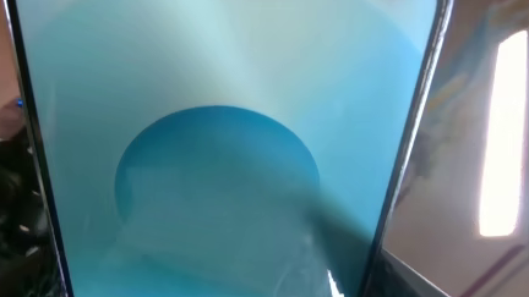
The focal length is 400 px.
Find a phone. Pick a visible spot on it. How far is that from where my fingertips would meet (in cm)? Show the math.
Where the fingertips would meet: pixel (211, 263), depth: about 9.5 cm
Phone: pixel (227, 62), depth: about 6.7 cm
Ahead = object depth - fingertip depth = 6.7 - 9.5 = -2.8 cm
Right of the fingertips: about 0.3 cm
Down from the fingertips: about -4.4 cm
Straight-line distance = sqrt(ahead^2 + right^2 + down^2) = sqrt((-2.8)^2 + 0.3^2 + (-4.4)^2) = 5.2 cm
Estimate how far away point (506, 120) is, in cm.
207.2
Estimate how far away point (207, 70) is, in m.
0.068
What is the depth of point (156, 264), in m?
0.084
